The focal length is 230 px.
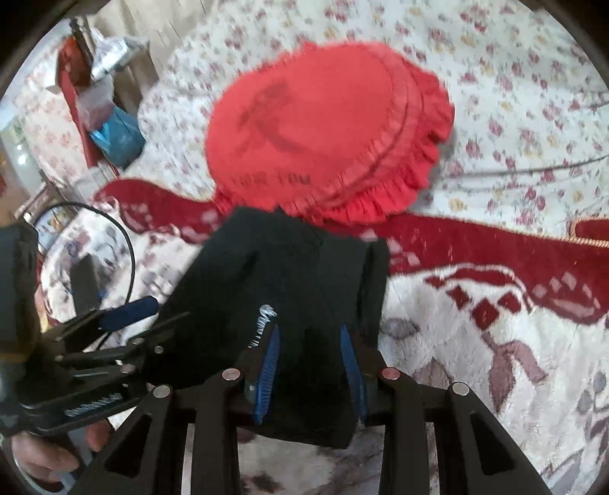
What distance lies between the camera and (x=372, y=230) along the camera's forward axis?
0.870 ft

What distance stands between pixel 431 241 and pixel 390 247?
2.03 inches

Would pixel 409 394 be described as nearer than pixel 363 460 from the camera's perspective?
Yes

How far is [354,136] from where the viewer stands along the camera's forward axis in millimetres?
248

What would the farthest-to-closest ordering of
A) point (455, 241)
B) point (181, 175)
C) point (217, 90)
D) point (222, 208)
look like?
point (181, 175)
point (217, 90)
point (222, 208)
point (455, 241)

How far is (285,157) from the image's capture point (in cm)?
28.1

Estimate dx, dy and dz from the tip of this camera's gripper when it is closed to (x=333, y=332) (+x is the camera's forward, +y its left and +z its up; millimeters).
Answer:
(22, -17, -5)

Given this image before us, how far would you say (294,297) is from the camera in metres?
0.17

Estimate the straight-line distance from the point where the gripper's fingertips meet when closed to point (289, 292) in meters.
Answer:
0.05

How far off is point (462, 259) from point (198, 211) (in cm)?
45.3

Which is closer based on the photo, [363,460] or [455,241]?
[363,460]

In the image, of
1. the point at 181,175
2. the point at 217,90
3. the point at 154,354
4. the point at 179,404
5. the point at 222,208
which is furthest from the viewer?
the point at 181,175

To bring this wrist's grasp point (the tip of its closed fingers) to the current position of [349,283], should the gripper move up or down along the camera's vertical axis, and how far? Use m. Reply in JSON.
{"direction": "up", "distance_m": 0.027}

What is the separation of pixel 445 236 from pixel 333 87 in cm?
23.3

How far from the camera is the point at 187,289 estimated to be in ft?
0.60

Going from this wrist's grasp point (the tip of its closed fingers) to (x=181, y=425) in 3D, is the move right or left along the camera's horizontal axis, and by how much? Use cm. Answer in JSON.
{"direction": "left", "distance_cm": 4.6}

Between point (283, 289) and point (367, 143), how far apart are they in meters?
0.20

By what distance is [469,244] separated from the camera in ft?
0.71

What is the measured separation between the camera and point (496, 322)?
149 mm

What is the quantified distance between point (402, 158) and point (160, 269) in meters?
0.37

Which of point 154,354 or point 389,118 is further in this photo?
point 389,118

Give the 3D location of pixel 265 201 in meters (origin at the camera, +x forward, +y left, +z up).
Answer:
(0.320, 0.058, 0.098)

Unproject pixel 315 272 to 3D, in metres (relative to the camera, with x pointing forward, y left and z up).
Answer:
(0.180, -0.007, -0.002)

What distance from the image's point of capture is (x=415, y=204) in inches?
13.20

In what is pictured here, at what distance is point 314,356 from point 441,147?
0.34 metres

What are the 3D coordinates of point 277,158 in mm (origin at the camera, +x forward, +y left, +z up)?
(286, 39, 148)

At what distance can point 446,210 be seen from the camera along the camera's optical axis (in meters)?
0.32
